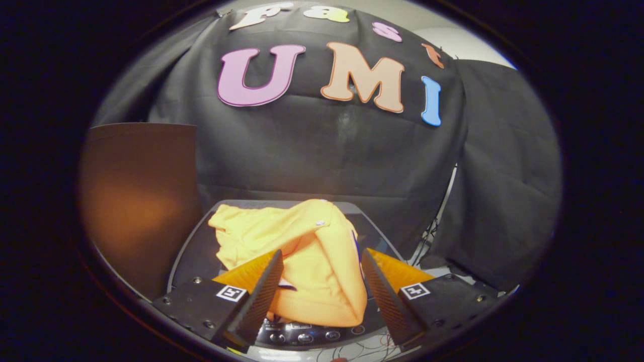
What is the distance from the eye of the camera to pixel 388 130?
56.0 cm

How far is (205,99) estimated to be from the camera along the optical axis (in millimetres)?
370

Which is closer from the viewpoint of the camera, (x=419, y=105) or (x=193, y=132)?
(x=193, y=132)

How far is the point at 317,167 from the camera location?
0.55m

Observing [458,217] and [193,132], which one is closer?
[193,132]

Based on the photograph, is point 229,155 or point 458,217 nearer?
point 229,155

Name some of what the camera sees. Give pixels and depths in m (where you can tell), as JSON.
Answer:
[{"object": "tall brown panel", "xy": [138, 200]}, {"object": "yellow-orange garment", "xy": [302, 251], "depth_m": 0.166}]

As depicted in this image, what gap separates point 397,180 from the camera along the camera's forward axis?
2.121ft

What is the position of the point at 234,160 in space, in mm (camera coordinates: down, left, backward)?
(-100, 296, -469)

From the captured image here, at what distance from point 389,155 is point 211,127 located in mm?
659

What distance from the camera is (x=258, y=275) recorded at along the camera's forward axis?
0.09 m

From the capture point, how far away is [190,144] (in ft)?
0.71

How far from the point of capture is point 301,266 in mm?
149

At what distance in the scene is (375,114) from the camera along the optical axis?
1.721 ft

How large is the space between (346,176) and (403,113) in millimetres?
383

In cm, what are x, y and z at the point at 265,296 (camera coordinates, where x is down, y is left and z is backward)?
(8.1, 4.0, -7.9)

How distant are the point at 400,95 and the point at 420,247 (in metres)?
1.13

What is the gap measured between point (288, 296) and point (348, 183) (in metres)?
0.51
